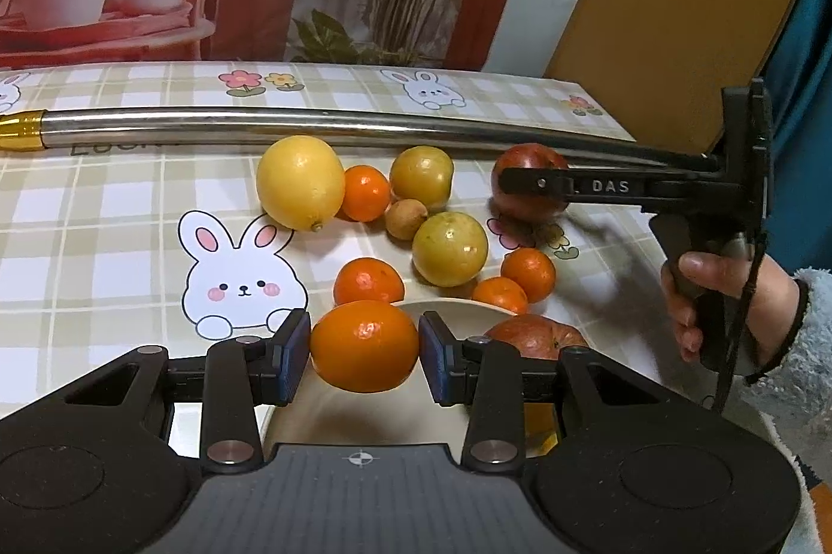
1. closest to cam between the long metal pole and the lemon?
The lemon.
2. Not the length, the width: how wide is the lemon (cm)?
5.2 centimeters.
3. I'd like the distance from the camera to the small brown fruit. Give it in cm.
28.2 centimeters.
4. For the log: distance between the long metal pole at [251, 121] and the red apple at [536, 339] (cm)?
23.7 centimeters.
